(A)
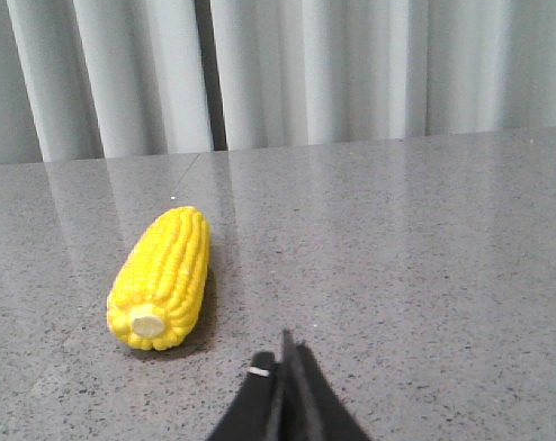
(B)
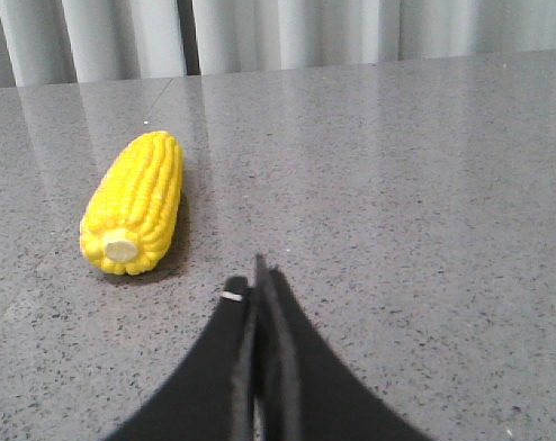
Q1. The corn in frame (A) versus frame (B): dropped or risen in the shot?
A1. Dropped.

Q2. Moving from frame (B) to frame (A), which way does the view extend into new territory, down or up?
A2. Up.

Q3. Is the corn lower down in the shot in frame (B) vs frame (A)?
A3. No.

